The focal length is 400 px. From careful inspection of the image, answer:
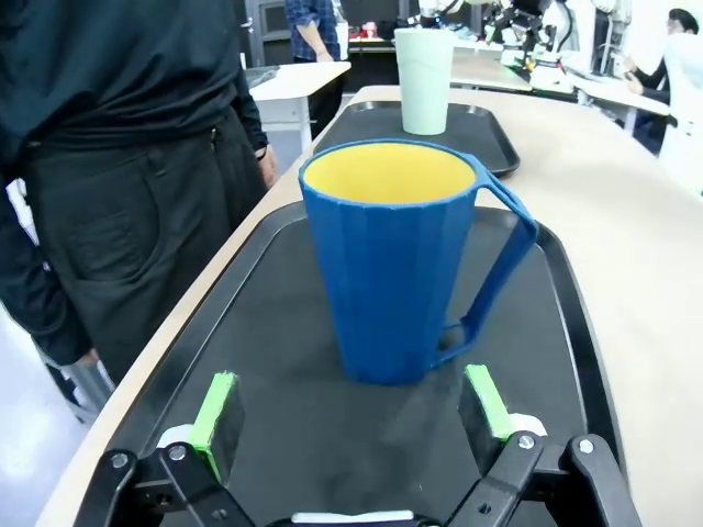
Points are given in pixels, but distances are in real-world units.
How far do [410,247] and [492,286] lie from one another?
0.074 metres

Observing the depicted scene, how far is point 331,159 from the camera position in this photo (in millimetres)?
186

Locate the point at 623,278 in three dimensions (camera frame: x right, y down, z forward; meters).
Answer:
(0.233, 0.007, 0.285)

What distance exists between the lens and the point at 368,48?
3.632m

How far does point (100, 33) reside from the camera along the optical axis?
0.249 metres

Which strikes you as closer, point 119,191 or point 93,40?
point 93,40

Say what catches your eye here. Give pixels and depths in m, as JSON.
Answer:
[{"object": "mug", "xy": [401, 258], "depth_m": 0.157}]

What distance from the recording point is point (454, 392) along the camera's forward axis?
0.691ft

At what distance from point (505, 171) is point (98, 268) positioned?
1.495 ft

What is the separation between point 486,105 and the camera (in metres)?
0.741

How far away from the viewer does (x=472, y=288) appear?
281mm

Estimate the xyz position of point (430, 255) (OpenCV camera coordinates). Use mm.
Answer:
(32, -6, 159)

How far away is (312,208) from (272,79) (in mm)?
1155

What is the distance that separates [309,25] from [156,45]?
1.838 metres

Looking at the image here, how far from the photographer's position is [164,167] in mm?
365

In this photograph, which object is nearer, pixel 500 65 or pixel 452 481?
pixel 452 481

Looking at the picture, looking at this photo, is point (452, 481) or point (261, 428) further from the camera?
point (261, 428)

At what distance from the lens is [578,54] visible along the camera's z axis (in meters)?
2.543
